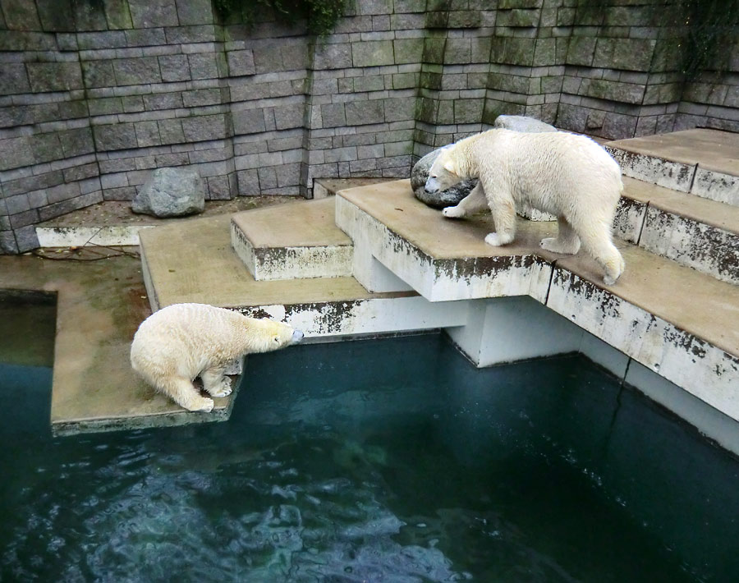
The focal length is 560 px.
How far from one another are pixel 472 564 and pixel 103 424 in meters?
2.84

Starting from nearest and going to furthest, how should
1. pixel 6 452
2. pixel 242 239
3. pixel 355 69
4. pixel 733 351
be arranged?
pixel 733 351
pixel 6 452
pixel 242 239
pixel 355 69

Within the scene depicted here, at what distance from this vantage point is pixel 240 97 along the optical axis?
8180 mm

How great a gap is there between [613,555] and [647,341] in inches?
57.5

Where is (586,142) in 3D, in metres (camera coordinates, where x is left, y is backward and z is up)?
(-1.56, -4.00, 1.07)

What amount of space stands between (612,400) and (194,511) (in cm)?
381

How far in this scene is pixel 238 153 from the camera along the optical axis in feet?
27.9

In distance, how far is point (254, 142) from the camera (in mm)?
8547

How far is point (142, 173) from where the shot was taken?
316 inches

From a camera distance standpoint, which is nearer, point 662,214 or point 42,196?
point 662,214

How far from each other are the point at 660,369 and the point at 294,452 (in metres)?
2.71

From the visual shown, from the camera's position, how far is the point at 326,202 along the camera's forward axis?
23.2 ft

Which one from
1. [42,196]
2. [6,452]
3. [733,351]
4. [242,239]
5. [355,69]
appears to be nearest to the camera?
[733,351]

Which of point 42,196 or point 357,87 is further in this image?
point 357,87

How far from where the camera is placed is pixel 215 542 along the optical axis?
3.63 metres

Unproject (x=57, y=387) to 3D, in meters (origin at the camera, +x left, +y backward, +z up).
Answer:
(2.52, -4.49, -0.78)

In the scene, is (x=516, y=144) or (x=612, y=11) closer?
(x=516, y=144)

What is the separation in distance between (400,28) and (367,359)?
18.3 ft

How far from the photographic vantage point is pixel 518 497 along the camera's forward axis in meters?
4.13

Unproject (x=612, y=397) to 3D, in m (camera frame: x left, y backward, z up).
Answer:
(-2.30, -5.27, -1.01)

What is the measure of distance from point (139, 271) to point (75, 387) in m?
2.43

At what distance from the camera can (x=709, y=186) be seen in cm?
492

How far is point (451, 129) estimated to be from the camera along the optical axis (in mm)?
8836
